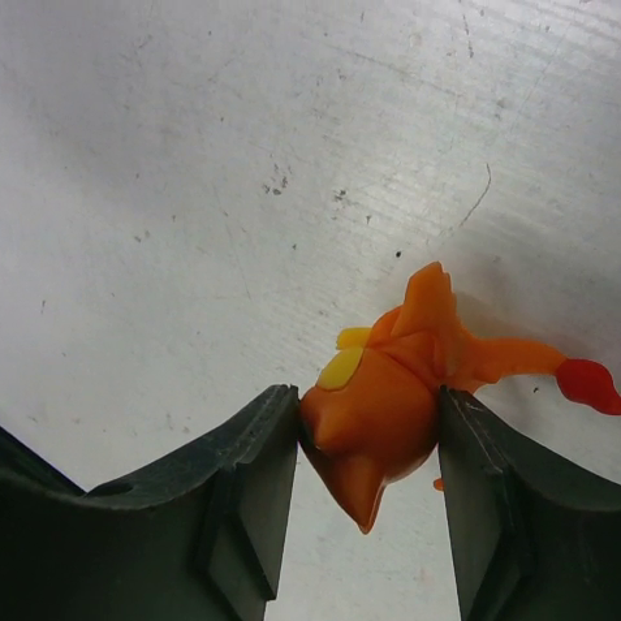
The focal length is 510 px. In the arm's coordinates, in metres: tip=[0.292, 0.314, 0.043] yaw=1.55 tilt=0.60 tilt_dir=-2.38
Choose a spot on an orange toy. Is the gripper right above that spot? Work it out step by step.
Orange toy: at (379, 404)
Spot straight below the gripper: (361, 375)
Offset right in the picture ≈ 0.013 m
Offset up in the picture ≈ 0.003 m
Picture right, in the arm's axes = (cos(yaw), sin(yaw)) = (cos(1.55), sin(1.55)) = (0.021, 1.000)
Picture up, in the arm's axes = (-sin(yaw), cos(yaw)) = (-1.000, 0.021)
Move = offset right × picture right + offset up × picture up = 0.013 × (0.021, 1.000) + 0.003 × (-1.000, 0.021) = (-0.003, 0.013) m
Goal = tip + move = (0.292, 0.314) + (-0.003, 0.013) = (0.289, 0.327) m
Length of the move = √((-0.003)² + 0.013²) = 0.013 m
Lined up (within 0.02 m)? 0.013 < 0.02, so yes
